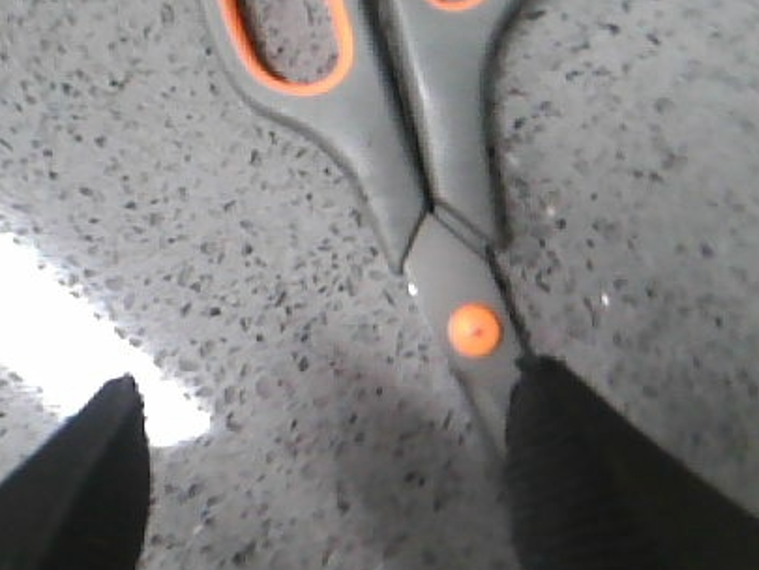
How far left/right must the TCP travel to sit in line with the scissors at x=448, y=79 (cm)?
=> 2.3 centimeters right to line up with the scissors at x=448, y=79.
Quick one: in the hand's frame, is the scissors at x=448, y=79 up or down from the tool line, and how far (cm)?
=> For the arm to point straight at the scissors at x=448, y=79, its up/down shift in gripper coordinates is 2.7 centimeters up.
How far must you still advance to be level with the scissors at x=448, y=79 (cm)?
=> 8.1 centimeters ahead.
